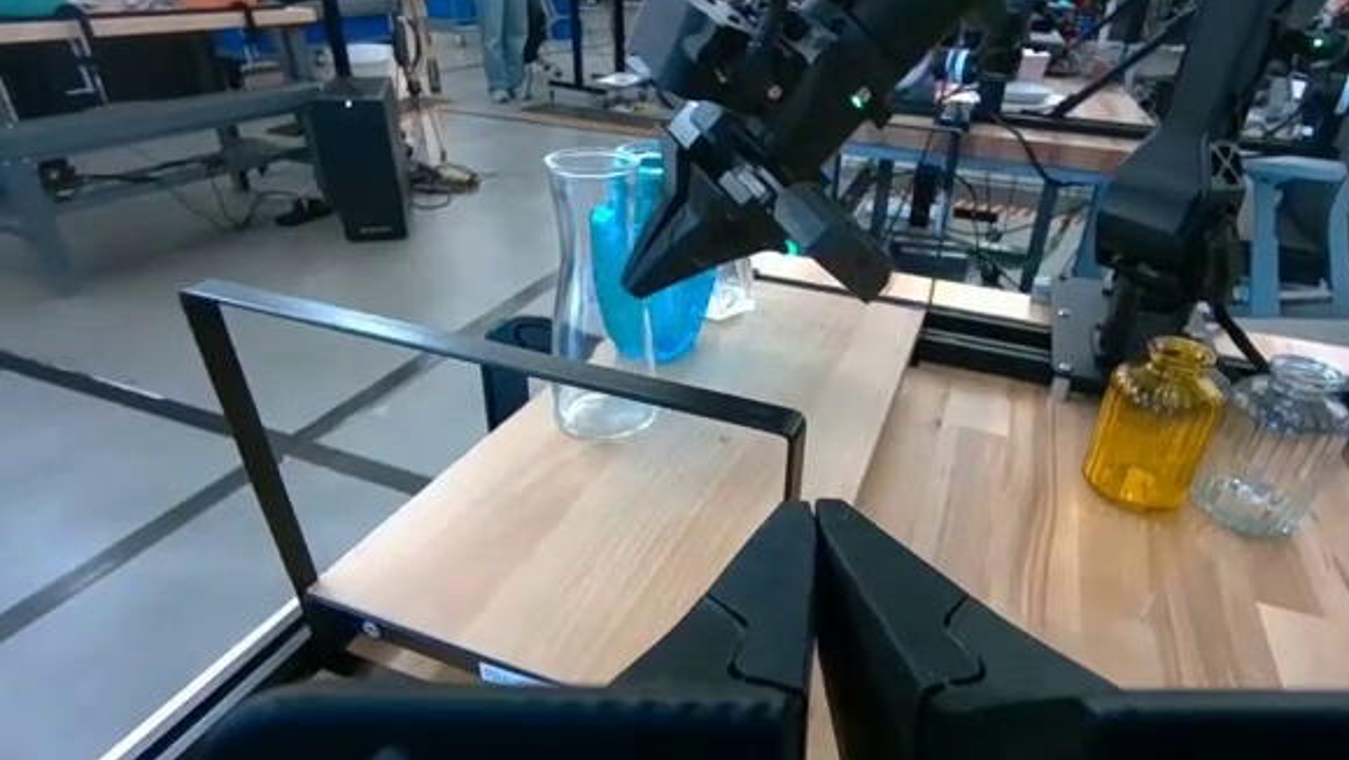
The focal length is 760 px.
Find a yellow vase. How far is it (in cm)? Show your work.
Location: (1161, 399)
Endpoints: (1129, 504), (1185, 338)
Size in pixels = sqrt((1185 - 1129)**2 + (504 - 338)**2) = 175 px
Real size ~ 10.3 cm
Depth = focal length * real size / size in pixels = 760 * 10.3 / 175 = 44.7 cm
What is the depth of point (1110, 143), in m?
1.439
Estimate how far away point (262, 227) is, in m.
3.241
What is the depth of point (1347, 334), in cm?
269.0
